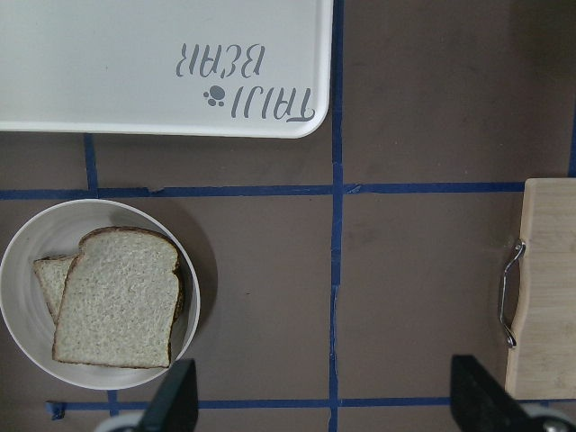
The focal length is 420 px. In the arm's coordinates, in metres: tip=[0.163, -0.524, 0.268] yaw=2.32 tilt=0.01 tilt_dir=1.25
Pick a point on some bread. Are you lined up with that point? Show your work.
Bread: at (122, 288)
Where the gripper would land: (300, 240)
Offset right in the picture ≈ -0.166 m
Offset up in the picture ≈ -0.034 m
Picture right, in the arm's axes = (cos(yaw), sin(yaw)) = (cos(2.32), sin(2.32)) = (-0.681, 0.732)
Picture up, in the arm's axes = (-sin(yaw), cos(yaw)) = (-0.732, -0.681)
Move = offset right · picture right + offset up · picture up = -0.166 · (-0.681, 0.732) + (-0.034) · (-0.732, -0.681) = (0.138, -0.098) m
New position = tip + move = (0.163, -0.524) + (0.138, -0.098) = (0.301, -0.622) m
Distance to move = √(0.138² + (-0.098)²) = 0.169 m
Lined up (within 0.02 m)? 0.169 ≥ 0.02, so no
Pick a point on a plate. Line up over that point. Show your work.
Plate: at (55, 231)
Where the gripper would land: (300, 240)
Offset right in the picture ≈ -0.243 m
Offset up in the picture ≈ 0.017 m
Picture right, in the arm's axes = (cos(yaw), sin(yaw)) = (cos(2.32), sin(2.32)) = (-0.681, 0.732)
Picture up, in the arm's axes = (-sin(yaw), cos(yaw)) = (-0.732, -0.681)
Move = offset right · picture right + offset up · picture up = -0.243 · (-0.681, 0.732) + 0.017 · (-0.732, -0.681) = (0.153, -0.189) m
New position = tip + move = (0.163, -0.524) + (0.153, -0.189) = (0.316, -0.713) m
Distance to move = √(0.153² + (-0.189)²) = 0.243 m
Lined up before moving (within 0.02 m)? 0.243 ≥ 0.02, so no
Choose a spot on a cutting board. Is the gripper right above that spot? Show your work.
Cutting board: at (541, 373)
Where the gripper would land: (300, 240)
Offset right in the picture ≈ 0.252 m
Offset up in the picture ≈ -0.148 m
Picture right, in the arm's axes = (cos(yaw), sin(yaw)) = (cos(2.32), sin(2.32)) = (-0.681, 0.732)
Picture up, in the arm's axes = (-sin(yaw), cos(yaw)) = (-0.732, -0.681)
Move = offset right · picture right + offset up · picture up = 0.252 · (-0.681, 0.732) + (-0.148) · (-0.732, -0.681) = (-0.063, 0.285) m
New position = tip + move = (0.163, -0.524) + (-0.063, 0.285) = (0.100, -0.239) m
Distance to move = √((-0.063)² + 0.285²) = 0.292 m
Lined up (within 0.02 m)? 0.292 ≥ 0.02, so no
